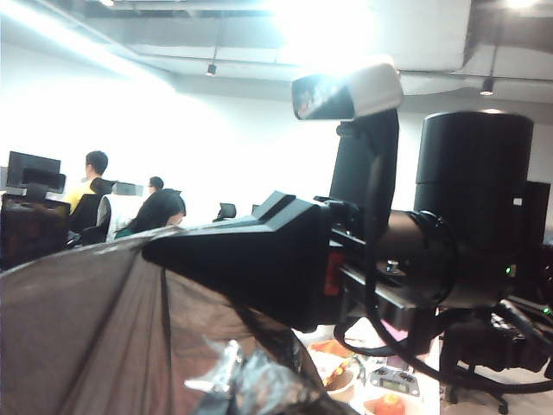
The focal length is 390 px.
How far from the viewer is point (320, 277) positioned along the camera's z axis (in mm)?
181

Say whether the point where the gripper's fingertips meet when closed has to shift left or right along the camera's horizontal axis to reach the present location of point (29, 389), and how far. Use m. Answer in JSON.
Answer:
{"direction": "left", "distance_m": 0.092}

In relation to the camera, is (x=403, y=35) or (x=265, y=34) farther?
(x=265, y=34)

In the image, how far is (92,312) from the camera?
0.17 metres

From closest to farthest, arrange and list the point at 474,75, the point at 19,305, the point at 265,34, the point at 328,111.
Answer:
the point at 19,305
the point at 328,111
the point at 474,75
the point at 265,34

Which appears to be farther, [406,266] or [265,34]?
[265,34]

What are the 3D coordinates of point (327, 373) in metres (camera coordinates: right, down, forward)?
(0.111, 0.426, 1.015)

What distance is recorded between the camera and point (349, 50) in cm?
427.3

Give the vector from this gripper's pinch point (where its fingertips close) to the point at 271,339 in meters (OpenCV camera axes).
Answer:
(0.003, 0.027, 0.101)

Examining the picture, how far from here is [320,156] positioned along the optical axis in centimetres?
521.1

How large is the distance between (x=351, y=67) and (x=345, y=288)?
3.96 inches

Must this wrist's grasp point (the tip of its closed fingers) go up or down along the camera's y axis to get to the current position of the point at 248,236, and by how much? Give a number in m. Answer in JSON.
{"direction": "up", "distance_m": 0.025}

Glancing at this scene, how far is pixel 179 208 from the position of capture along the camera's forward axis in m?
2.14

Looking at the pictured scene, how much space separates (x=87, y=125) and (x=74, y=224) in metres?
2.96

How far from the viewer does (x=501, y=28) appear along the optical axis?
3534 millimetres

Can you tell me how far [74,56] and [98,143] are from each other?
1.25 meters

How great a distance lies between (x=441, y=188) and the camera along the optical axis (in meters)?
0.23

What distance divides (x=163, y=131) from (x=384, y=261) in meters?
6.25

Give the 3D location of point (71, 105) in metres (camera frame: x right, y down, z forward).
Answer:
(-2.990, -1.455, 5.548)

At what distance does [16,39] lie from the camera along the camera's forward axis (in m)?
5.09

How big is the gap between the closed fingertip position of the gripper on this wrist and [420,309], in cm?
7.1

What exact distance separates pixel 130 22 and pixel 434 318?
642.1 centimetres

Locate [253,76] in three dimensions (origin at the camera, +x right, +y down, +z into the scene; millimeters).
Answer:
(-440, -1916, 5703)

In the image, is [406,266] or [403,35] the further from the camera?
[403,35]

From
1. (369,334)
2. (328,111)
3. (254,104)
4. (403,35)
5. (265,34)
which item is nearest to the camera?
(328,111)

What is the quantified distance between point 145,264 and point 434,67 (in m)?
4.73

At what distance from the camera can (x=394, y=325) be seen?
0.469 feet
